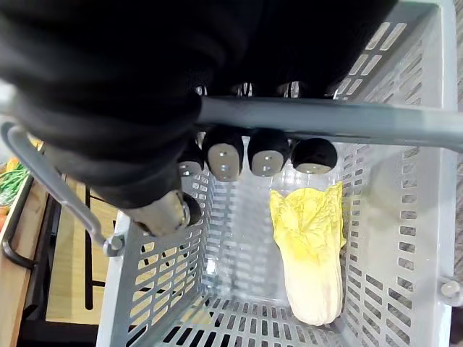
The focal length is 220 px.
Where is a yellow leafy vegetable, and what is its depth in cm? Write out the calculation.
Location: (307, 216)
Endpoints: (305, 188), (321, 324)
Span in the image = sqrt((321 - 305)^2 + (324 - 188)^2) = 137 px
Actual span ≈ 16.3 cm
Depth = focal length * actual span / span in the image = 220 * 16.3 / 137 = 26.2 cm
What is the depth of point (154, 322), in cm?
22.9
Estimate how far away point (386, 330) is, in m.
0.184
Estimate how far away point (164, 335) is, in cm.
22.6
